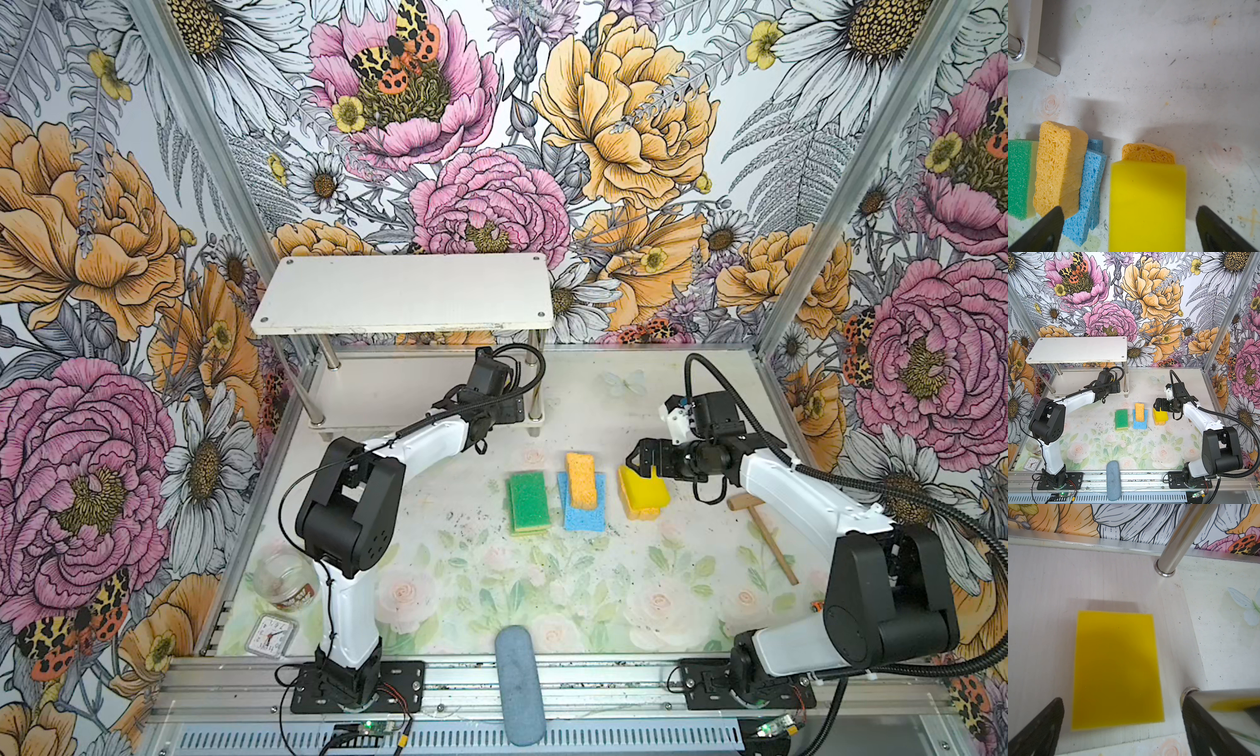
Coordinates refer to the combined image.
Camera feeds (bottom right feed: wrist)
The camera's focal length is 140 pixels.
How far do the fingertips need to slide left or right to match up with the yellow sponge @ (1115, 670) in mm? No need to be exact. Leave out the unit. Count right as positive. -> -6
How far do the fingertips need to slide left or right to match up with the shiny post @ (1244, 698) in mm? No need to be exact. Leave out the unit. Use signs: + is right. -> 75
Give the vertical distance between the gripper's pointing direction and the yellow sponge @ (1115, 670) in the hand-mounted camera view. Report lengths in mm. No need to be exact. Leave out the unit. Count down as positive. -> -6
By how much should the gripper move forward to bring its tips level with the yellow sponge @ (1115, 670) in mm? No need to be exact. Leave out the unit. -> 26
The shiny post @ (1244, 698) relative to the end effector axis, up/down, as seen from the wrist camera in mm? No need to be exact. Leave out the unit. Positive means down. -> -10
